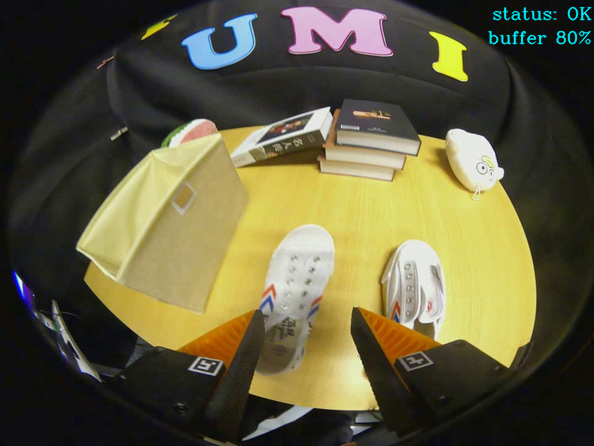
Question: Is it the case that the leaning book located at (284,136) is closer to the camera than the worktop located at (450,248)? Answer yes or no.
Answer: no

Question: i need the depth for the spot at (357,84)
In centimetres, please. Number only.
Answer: 53.1

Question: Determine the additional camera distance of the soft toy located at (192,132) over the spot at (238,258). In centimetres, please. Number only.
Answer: 17.0

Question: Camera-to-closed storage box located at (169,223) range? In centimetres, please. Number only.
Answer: 20.9

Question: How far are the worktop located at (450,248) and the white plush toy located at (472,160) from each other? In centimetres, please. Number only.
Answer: 25.1

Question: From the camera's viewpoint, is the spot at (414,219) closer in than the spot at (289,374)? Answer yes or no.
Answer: no

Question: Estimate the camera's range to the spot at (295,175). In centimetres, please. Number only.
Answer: 45.5

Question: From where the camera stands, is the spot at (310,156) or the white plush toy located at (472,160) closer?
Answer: white plush toy located at (472,160)

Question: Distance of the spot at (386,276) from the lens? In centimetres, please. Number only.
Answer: 24.5

